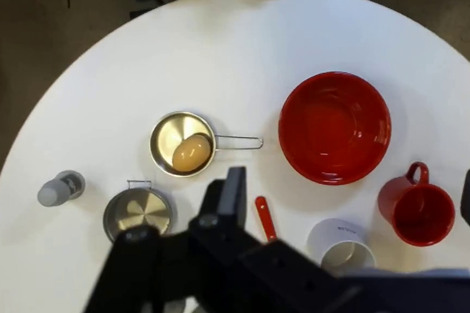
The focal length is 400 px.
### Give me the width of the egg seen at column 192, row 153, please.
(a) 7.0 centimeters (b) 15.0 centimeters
a

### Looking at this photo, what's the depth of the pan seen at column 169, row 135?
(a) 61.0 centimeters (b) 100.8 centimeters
a

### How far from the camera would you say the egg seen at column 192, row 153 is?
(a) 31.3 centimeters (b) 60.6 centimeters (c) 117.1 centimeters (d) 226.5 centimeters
b

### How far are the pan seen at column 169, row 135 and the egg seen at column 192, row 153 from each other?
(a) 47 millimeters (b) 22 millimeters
a

